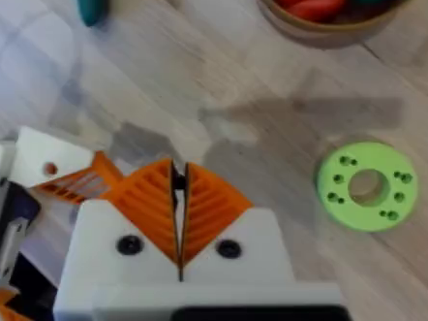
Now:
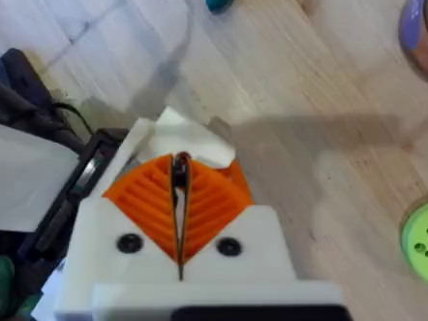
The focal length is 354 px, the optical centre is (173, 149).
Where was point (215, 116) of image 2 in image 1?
[125, 122]
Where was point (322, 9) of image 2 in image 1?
out of view
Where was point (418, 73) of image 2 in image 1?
[289, 36]
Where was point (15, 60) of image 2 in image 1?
out of view
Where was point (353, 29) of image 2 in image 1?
[222, 11]
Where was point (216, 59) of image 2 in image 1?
[110, 69]
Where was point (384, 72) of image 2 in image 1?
[260, 42]
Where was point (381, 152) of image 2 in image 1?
[277, 117]
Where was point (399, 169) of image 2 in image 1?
[297, 128]
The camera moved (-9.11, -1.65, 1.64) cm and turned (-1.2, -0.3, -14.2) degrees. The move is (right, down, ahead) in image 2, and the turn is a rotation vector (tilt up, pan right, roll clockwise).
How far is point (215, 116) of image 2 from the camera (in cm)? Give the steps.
In image 1: (125, 122)
Lens distortion: small
With the camera's turn undone = (125, 122) rotated by (1.2, 0.3, 14.2) degrees = (136, 104)
Disparity in x = 136 − 215 = -79 px
Pixels from centre = 136 − 173 = -37 px
Depth = (focal length × move right − pixels from centre × move ahead) ÷ disparity = (354 × (-9.11) − (-37) × 1.64) ÷ (-79) = (-3224.94 − (-60.68)) ÷ (-79) = -3164.26 ÷ (-79) = 40.1 cm
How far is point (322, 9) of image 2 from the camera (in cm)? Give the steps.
In image 1: out of view, so can't triangulate
Estimated depth ≈ 35.8 cm
